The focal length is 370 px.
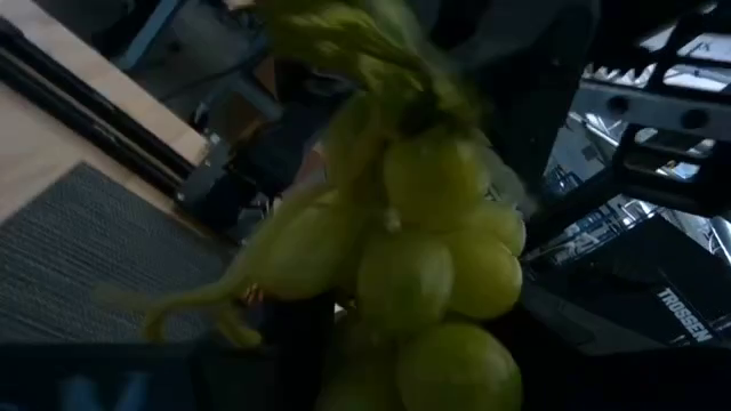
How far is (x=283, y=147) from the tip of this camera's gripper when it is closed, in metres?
0.413

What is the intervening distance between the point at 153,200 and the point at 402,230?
0.513m

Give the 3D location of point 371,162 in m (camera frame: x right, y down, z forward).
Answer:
(0.001, -0.010, 0.079)

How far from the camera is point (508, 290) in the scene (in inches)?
2.88

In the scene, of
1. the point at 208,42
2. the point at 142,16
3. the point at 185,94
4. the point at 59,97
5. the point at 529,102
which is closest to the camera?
the point at 529,102

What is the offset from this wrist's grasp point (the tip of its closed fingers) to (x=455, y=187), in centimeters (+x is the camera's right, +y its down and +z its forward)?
(0.8, -2.3, -3.3)

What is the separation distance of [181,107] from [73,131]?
2029 millimetres

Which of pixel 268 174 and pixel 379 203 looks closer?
pixel 379 203

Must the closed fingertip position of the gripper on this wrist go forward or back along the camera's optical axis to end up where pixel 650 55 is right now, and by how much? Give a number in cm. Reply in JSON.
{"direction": "forward", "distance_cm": 6.3}

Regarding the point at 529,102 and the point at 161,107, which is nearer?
the point at 529,102

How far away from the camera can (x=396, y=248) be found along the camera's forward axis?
0.073 meters

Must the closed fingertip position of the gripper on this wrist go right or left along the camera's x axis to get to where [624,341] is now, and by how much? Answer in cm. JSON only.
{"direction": "right", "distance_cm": 3.2}

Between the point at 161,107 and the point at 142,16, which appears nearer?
the point at 161,107

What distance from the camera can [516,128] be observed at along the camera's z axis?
124 mm

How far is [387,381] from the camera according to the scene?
7.1 centimetres

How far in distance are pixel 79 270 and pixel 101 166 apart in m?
0.159

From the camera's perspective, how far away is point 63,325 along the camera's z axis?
1.071 feet

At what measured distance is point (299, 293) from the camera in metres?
0.075

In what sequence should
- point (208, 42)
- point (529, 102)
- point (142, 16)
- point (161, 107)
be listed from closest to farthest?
1. point (529, 102)
2. point (161, 107)
3. point (142, 16)
4. point (208, 42)

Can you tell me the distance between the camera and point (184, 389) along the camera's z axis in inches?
1.37

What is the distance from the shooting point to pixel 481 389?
64 mm

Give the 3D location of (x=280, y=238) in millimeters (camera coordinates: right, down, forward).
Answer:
(-18, 6, 77)

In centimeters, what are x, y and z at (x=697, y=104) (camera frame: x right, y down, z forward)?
(11.6, -3.7, 12.8)

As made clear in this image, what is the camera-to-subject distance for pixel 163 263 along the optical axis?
1.464 ft

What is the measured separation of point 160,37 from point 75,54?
6.309 ft

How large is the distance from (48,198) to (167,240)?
128mm
